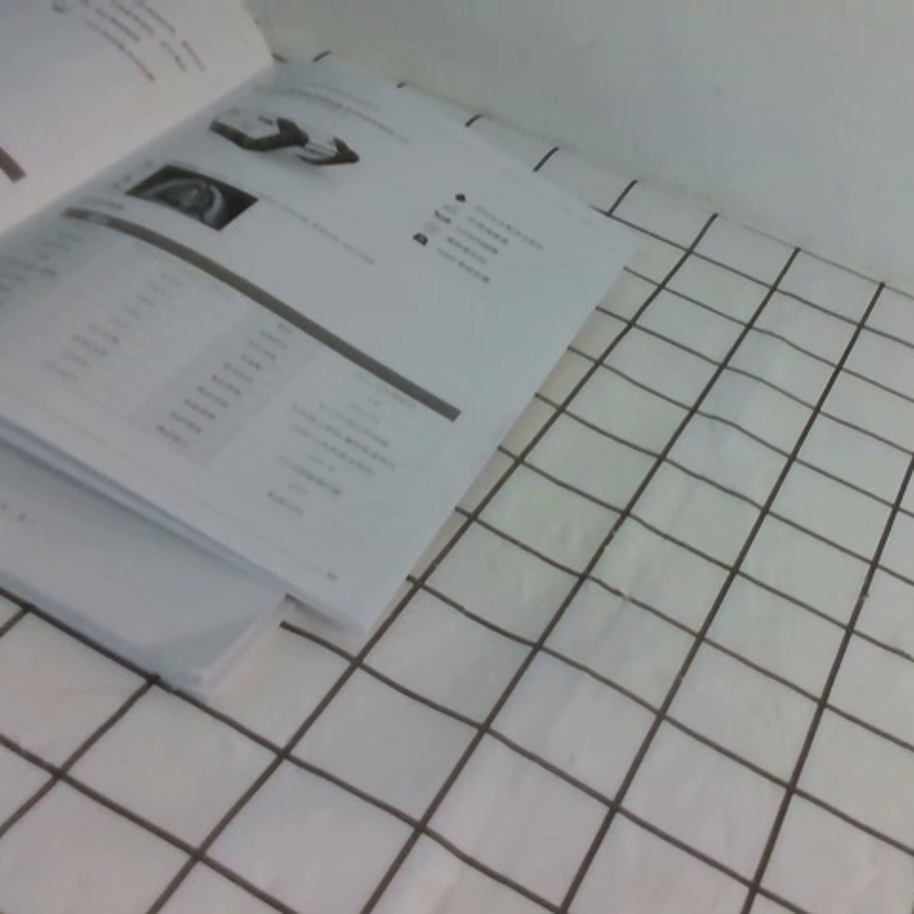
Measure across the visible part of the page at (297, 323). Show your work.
Real span ~ 20.5 cm
Opposite edges: (87, 191), (495, 448)
Span in the image = sqrt((495 - 87)**2 + (448 - 191)**2) = 482 px
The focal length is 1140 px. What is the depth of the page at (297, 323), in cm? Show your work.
Distance = focal length * real span / span in the image = 1140 * 20.5 / 482 = 48.5 cm
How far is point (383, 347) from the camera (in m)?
0.470
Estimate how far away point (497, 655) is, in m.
0.398
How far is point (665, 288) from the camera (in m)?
0.578
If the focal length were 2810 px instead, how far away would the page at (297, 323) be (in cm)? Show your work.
Distance = focal length * real span / span in the image = 2810 * 20.5 / 482 = 119.5 cm
